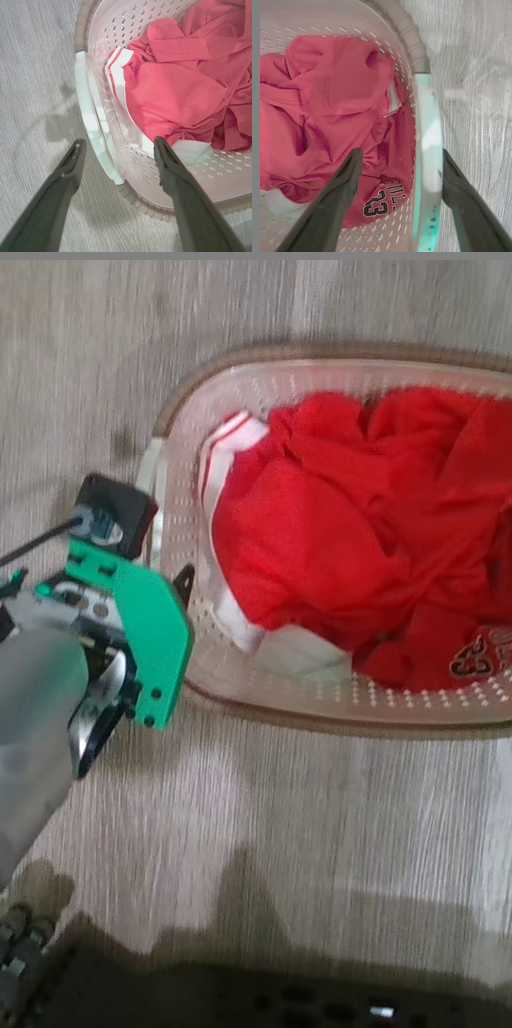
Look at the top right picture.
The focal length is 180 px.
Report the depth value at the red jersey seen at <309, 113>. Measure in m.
About 0.175 m from the camera.

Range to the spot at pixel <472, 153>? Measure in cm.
24.6 cm, roughly.

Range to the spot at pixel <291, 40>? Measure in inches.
I'd estimate 7.1 in.

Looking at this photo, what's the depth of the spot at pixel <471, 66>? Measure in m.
0.233 m.

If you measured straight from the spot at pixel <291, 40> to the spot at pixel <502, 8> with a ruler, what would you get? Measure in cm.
25.8 cm or so.

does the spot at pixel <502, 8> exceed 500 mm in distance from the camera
no

